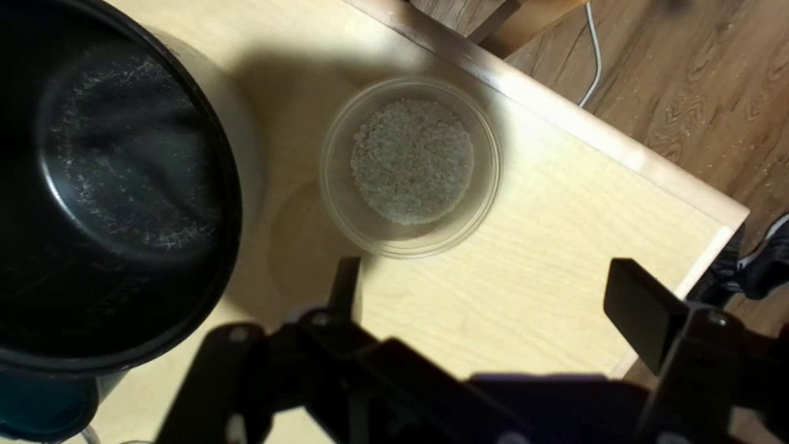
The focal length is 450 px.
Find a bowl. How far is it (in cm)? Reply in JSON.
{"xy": [392, 239], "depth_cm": 40.9}
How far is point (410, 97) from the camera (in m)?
0.377
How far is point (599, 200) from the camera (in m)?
0.426
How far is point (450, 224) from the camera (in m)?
0.409
